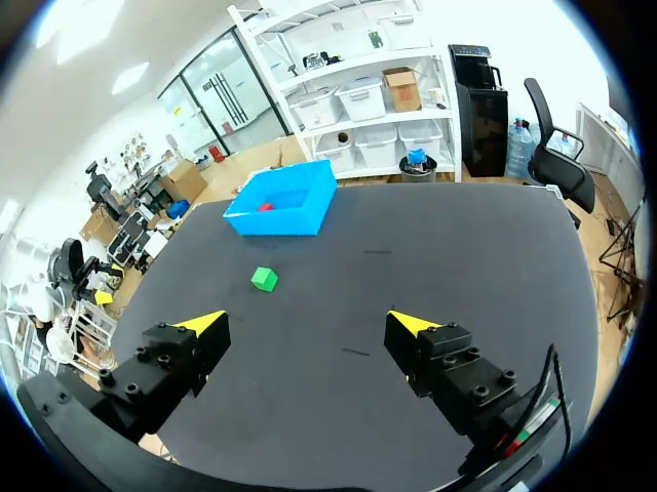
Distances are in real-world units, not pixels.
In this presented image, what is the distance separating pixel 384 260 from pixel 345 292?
77mm

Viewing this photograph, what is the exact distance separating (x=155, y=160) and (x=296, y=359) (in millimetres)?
5141

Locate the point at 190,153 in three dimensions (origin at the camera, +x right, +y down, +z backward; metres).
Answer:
(-2.893, -1.983, -4.092)

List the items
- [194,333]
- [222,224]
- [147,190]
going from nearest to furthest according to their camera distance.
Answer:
[194,333] < [222,224] < [147,190]

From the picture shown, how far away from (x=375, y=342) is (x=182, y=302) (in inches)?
17.21

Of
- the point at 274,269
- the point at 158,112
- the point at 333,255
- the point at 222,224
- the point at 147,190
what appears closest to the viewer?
the point at 333,255

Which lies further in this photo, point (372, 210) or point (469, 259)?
point (372, 210)

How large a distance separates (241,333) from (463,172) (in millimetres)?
1778

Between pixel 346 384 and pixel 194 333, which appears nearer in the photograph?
pixel 194 333

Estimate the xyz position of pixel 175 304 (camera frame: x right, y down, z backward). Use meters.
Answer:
(-0.349, 0.162, -0.436)

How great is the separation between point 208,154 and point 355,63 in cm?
411.5

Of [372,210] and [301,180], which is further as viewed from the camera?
[301,180]

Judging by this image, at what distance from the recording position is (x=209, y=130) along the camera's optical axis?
3.630 m

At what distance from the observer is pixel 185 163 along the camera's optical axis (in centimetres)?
310.3

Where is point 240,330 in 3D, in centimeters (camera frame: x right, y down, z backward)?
(-12.8, 15.5, -32.9)

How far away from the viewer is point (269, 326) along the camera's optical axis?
31.7 cm

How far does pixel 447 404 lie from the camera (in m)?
0.049

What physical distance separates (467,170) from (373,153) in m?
0.798

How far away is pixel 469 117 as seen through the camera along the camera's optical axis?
1010 millimetres

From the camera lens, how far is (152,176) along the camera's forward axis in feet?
10.365

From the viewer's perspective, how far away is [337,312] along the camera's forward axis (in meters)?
0.294

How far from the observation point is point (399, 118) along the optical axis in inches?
43.92

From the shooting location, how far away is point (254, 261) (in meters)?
0.433
